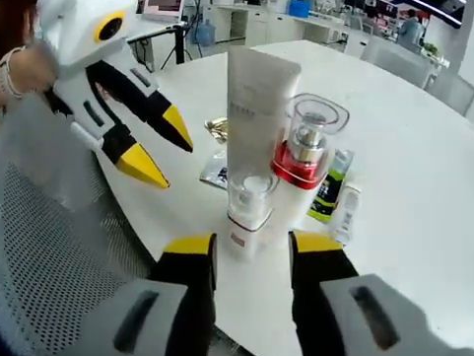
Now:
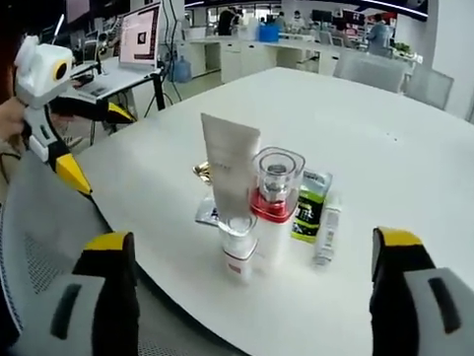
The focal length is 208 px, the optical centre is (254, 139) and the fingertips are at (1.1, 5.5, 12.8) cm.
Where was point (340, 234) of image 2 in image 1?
[355, 218]
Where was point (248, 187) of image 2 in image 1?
[273, 140]
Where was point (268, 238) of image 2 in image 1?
[285, 208]
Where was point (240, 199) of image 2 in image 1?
[261, 155]
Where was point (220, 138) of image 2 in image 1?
[249, 75]
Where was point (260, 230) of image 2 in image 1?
[279, 197]
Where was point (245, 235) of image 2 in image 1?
[262, 198]
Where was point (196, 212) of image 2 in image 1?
[202, 170]
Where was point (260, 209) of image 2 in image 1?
[285, 168]
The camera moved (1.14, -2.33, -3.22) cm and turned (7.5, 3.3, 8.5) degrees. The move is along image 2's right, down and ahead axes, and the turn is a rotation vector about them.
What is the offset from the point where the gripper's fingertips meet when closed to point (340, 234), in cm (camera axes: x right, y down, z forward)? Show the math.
Match in image 1: (355, 218)
Lens distortion: too large to triangulate
Depth by eye ~ 26.6 cm
Right of the camera ~ 12.7 cm
Down from the camera ~ 13.9 cm
Offset = (right, down, depth) - fingertips = (12.7, 13.9, 26.6) - (1.1, 5.5, 12.8) = (11.6, 8.4, 13.8) cm
Between the fingers? no
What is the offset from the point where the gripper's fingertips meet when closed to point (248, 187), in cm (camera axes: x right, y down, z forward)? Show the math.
Match in image 1: (273, 140)
Lens distortion: small
Without the rotation = (273, 140) rotated by (-7.5, -3.3, -8.5) degrees = (263, 165)
Disparity in y = 165 - 187 = -22 px
Pixels from centre = 165 - 139 = 26 px
Depth = (focal length * move down - pixels from centre * move ahead) / disparity = (208 * (-2.33) - 26 * (-3.22)) / (-22) = (-484.64 - (-83.72)) / (-22) = -400.92 / (-22) = 18.2 cm
Right of the camera = (x - centre x) * depth / focal length = (248 - 254) * 18.2 / 208 = -0.5 cm
Down from the camera = (y - centre y) * depth / focal length = (187 - 139) * 18.2 / 208 = 4.2 cm
Offset = (right, down, depth) - fingertips = (-0.5, 4.2, 18.2) - (1.1, 5.5, 12.8) = (-1.6, -1.3, 5.4) cm
Between the fingers? no
